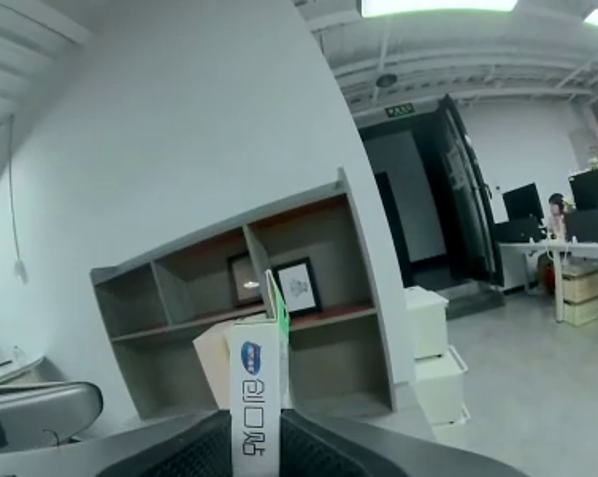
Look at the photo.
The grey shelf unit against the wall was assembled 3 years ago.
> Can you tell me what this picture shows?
It shows a tilted, wide-angle view of an office where a gripper holds a slim white box in front of a grey shelf unit, with an open dark door and desks with monitors to the right.
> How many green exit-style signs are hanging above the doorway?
There is one green sign above the doorway.
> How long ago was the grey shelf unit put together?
The grey shelf unit was put together 3 years ago.
> Say which is nearer to the lens: the surface at 248,311 or the box at pixel 253,376.
the box at pixel 253,376
